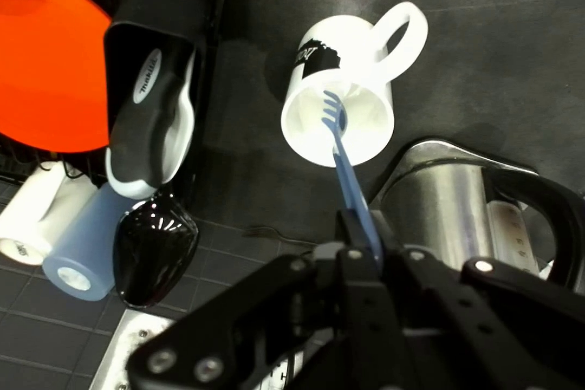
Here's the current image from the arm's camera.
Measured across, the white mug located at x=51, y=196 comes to 0.07 meters.
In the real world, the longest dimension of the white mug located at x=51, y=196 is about 0.11 meters.
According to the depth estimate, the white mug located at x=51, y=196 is 0.44 meters from the camera.
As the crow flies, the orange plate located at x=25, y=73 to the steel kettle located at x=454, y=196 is 0.42 meters.
